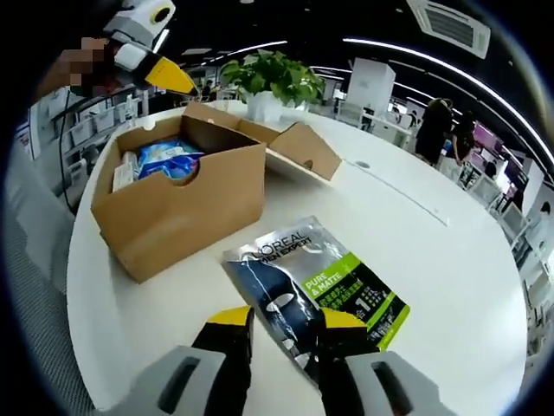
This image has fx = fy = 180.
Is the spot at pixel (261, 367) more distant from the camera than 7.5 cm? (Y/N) Y
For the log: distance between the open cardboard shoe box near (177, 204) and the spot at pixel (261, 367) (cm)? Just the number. 13.4
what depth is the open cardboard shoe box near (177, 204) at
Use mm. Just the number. 121
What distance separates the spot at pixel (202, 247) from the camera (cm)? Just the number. 16.8
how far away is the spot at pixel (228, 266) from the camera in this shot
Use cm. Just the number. 16.0
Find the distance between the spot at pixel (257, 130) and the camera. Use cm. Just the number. 36.8
